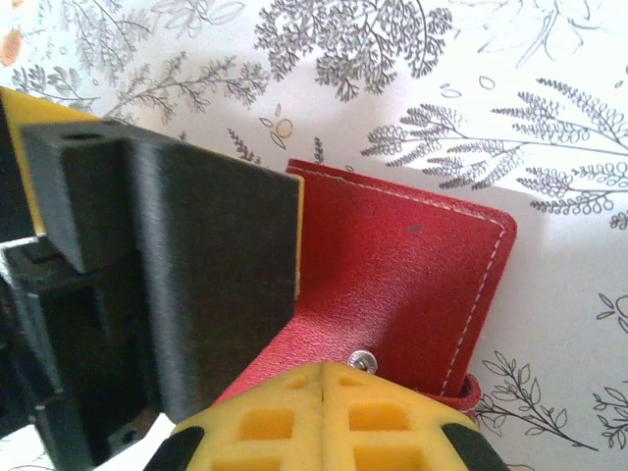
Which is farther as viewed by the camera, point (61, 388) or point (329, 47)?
point (329, 47)

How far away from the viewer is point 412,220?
108mm

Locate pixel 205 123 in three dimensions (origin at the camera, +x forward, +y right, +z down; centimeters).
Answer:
(16.9, -4.9, -5.0)

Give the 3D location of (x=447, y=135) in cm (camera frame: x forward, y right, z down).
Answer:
(11.8, 4.0, -3.1)

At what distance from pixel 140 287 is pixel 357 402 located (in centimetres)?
4.5

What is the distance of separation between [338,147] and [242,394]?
9.0cm

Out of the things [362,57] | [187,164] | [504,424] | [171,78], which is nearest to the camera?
[187,164]

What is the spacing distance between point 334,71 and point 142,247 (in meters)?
0.10

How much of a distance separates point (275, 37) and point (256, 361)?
125mm

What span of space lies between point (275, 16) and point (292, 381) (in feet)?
0.47

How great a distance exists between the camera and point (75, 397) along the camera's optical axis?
0.07 meters

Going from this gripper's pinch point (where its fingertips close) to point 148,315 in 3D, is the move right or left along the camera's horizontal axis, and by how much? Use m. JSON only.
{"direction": "left", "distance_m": 0.033}

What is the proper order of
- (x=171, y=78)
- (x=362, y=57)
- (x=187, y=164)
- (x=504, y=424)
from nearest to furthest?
1. (x=187, y=164)
2. (x=504, y=424)
3. (x=362, y=57)
4. (x=171, y=78)

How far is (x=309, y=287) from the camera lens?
121 millimetres

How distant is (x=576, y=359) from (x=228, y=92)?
6.11 inches

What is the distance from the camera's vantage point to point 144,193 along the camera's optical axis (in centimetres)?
6.0

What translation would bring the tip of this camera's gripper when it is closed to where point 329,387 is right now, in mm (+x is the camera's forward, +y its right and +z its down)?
(-17, 1, -5)

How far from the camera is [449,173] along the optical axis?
11.6cm

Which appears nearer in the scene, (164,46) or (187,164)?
(187,164)

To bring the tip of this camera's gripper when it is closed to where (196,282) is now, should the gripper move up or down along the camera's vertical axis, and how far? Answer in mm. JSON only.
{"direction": "up", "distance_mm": 27}

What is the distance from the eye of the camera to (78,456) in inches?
2.80

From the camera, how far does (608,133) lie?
0.10 meters

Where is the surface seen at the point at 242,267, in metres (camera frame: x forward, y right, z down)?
(0.079, -0.015, 0.007)

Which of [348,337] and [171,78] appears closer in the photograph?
[348,337]

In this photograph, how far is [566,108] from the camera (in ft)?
0.34

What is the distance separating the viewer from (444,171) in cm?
11.7

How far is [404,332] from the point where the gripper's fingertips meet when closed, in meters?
0.03
